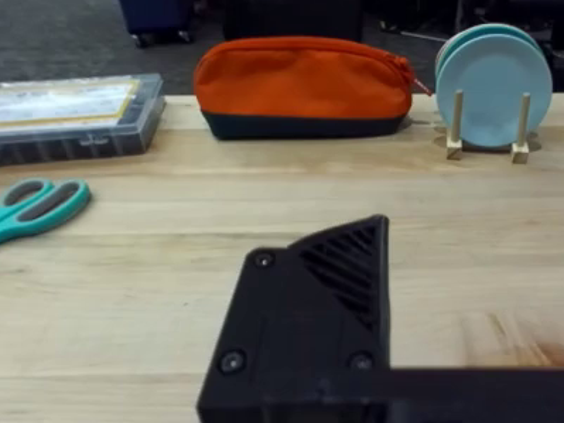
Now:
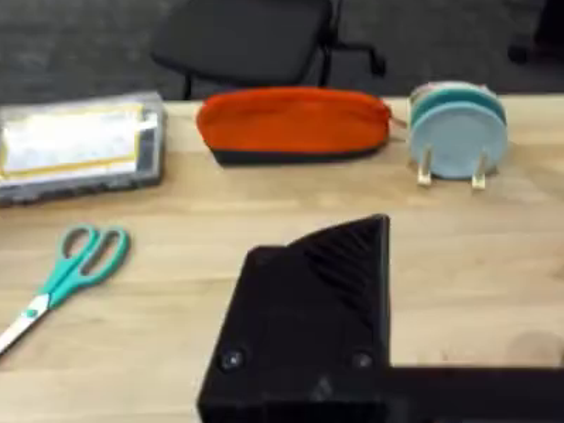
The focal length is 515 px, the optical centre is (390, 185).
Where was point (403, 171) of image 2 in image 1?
[428, 146]
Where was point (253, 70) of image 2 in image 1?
hidden
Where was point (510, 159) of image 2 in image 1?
[556, 137]
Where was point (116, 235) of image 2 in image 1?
[75, 188]
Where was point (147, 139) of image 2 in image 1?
[137, 103]
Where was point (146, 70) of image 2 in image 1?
hidden
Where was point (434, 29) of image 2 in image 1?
hidden
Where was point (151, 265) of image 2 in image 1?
[110, 219]
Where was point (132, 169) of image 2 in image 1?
[112, 124]
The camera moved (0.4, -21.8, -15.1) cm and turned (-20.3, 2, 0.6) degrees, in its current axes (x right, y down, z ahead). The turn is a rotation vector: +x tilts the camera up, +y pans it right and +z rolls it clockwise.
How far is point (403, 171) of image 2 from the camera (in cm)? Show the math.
Same point in image 1: (428, 146)
Lens distortion: small
Corrected for the turn = (428, 146) rotated by (20.3, -2, -0.6) degrees = (411, -51)
Shift in y = -51 - 171 = -222 px
Pixels from centre = -51 - 185 = -236 px
Depth = (focal length × move down - pixels from centre × move ahead) / shift = (515 × (-21.8) - (-236) × (-15.1)) / (-222) = (-11227 - 3563.6) / (-222) = -14790.6 / (-222) = 66.6 cm
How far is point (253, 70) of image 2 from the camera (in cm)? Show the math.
Same point in image 1: hidden, so can't triangulate
Estimated depth ≈ 128.3 cm
